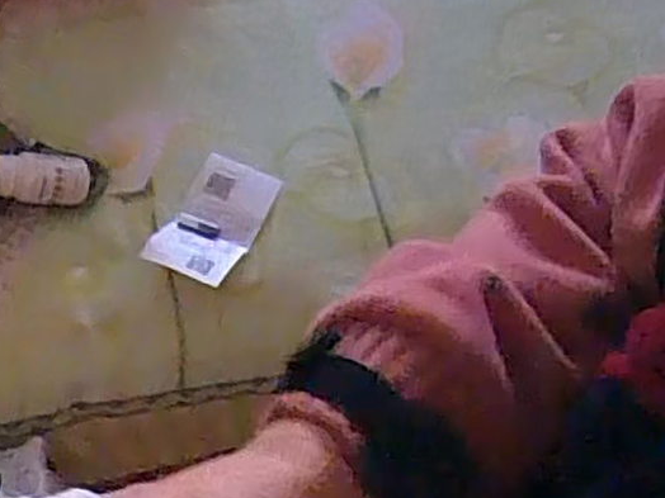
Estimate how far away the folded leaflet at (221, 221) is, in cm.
84.1
